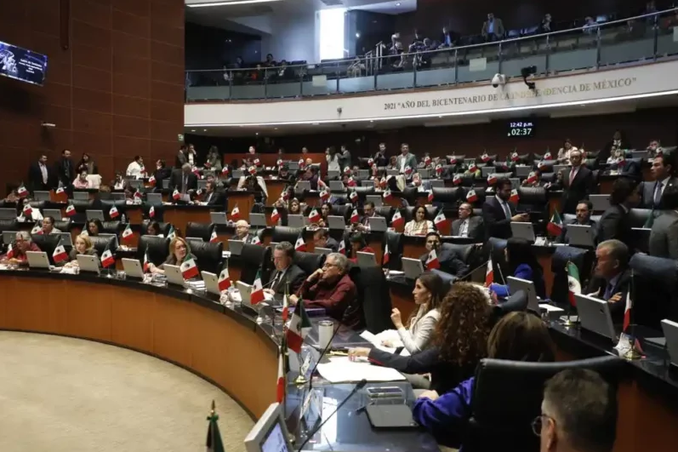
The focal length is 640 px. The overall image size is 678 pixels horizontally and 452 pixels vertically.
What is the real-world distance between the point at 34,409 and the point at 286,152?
16.8 m

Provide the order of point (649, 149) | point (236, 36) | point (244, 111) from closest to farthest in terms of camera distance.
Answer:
point (649, 149) < point (244, 111) < point (236, 36)

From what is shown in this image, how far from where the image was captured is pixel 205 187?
13.3m

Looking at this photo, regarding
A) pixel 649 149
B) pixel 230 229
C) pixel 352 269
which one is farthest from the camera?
pixel 649 149

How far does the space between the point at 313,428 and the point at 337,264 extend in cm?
250

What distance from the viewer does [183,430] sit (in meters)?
4.34

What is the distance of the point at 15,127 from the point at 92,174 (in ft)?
5.88

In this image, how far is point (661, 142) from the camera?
14018 millimetres

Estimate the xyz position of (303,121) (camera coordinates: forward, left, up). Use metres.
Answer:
(17.63, 0.98, 2.87)

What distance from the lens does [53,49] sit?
1430 cm

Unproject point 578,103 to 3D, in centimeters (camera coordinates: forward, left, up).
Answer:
(1329, -501, 256)

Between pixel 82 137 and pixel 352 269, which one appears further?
pixel 82 137

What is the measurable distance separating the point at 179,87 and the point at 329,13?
696 cm

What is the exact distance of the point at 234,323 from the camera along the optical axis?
188 inches

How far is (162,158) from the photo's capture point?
17.0 meters

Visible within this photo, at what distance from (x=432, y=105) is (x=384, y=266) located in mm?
9218

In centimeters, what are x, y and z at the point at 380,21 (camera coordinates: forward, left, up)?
(2109, -137, 671)

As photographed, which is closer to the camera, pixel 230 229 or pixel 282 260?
pixel 282 260

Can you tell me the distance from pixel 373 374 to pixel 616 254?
167cm

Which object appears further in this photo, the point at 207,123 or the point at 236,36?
the point at 236,36

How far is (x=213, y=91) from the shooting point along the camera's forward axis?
1851 cm

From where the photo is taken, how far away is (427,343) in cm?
321

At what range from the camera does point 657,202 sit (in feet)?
18.3
